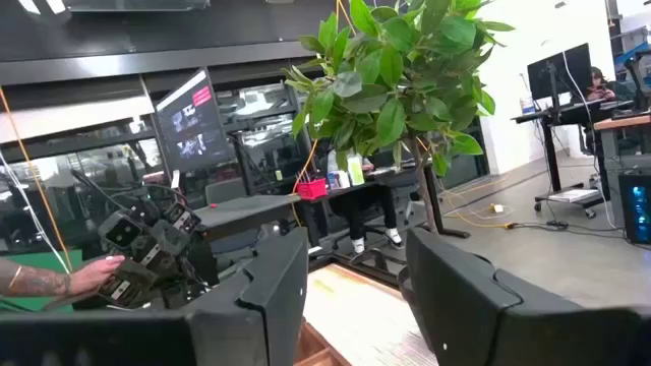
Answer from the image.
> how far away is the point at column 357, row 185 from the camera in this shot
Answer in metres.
2.750 m
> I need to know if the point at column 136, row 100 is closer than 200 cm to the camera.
No
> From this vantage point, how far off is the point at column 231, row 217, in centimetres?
114.6 cm
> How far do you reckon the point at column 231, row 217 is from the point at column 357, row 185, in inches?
67.0 in
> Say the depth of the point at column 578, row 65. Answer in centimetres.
284.4 cm
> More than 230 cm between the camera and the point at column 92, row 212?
Yes
